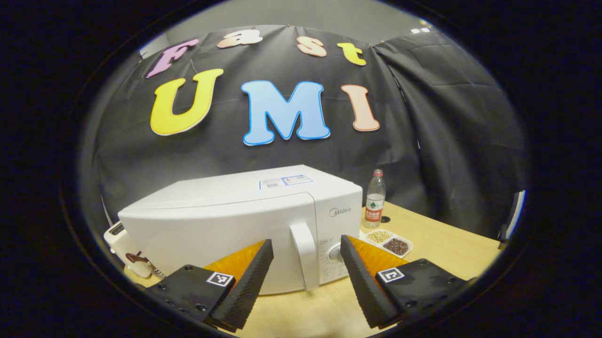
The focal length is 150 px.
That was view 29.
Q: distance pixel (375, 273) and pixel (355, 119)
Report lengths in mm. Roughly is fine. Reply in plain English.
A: roughly 732 mm
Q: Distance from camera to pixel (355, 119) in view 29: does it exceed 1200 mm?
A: No.
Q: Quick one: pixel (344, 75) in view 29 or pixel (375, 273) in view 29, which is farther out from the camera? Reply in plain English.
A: Pixel (344, 75) in view 29, it's more distant.
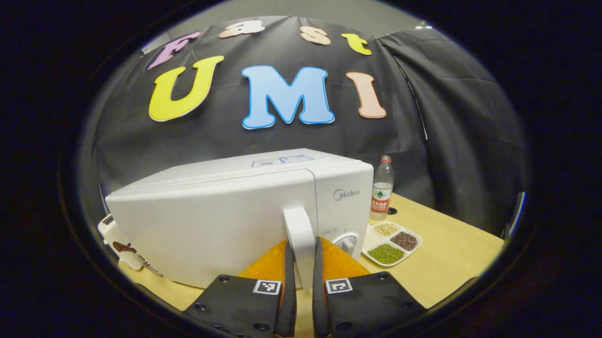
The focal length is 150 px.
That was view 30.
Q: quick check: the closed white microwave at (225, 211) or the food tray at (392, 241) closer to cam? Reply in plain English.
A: The closed white microwave, I think.
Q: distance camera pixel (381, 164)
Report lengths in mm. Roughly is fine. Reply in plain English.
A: About 419 mm from the camera.
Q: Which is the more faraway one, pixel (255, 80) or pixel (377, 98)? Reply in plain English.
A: Pixel (377, 98) is the farther one.
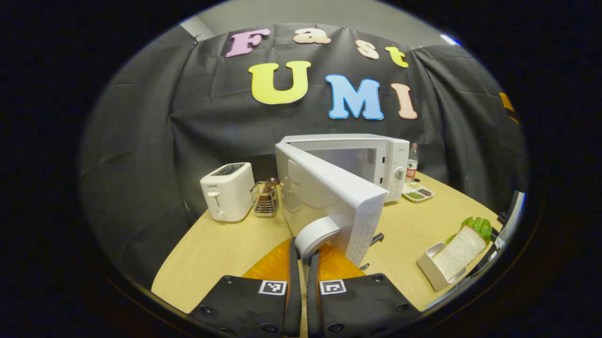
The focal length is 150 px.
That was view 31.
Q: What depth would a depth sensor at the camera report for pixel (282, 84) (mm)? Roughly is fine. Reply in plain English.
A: Pixel (282, 84) sits about 676 mm away.
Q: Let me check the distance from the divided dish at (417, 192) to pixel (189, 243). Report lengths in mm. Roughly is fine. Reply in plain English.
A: It comes to 927 mm.
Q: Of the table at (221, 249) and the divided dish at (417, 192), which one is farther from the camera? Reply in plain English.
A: That would be the divided dish.
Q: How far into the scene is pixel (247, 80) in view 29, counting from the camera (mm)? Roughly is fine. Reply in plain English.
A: The camera is 486 mm from pixel (247, 80) in view 29.
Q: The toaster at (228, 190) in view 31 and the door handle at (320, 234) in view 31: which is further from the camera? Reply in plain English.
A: Looks like the toaster.
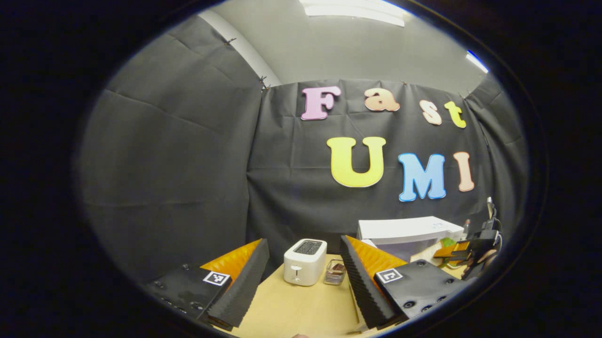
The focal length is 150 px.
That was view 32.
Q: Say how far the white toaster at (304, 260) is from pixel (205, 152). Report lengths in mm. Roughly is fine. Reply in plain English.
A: ~726 mm
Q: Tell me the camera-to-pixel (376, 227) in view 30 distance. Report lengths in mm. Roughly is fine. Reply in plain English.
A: 387 mm from the camera.
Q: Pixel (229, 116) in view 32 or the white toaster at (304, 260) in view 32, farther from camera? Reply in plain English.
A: Pixel (229, 116) in view 32 is the more distant one.
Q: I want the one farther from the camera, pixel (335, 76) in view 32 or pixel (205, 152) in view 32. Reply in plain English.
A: Pixel (335, 76) in view 32 is deeper.
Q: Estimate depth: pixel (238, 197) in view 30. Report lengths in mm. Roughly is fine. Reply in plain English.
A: That's 120 mm.
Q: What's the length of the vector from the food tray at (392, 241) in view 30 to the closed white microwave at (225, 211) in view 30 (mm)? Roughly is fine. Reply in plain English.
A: About 405 mm, straight-line.
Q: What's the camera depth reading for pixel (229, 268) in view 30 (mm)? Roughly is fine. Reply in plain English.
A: It's 132 mm away.
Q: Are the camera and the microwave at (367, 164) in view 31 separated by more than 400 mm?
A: Yes.
